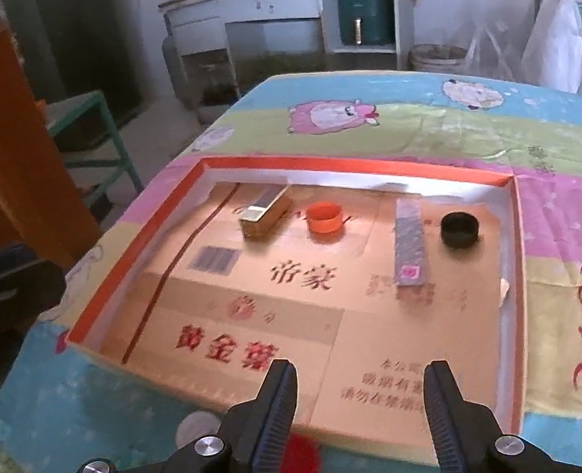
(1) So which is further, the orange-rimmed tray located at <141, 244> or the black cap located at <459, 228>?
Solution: orange-rimmed tray
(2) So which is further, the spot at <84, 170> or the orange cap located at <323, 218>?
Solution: spot at <84, 170>
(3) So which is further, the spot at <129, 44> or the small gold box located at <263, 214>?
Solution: spot at <129, 44>
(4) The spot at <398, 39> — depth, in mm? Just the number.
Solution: 1484
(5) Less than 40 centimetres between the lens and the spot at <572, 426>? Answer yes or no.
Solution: Yes.
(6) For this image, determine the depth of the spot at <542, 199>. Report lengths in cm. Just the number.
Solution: 29.7
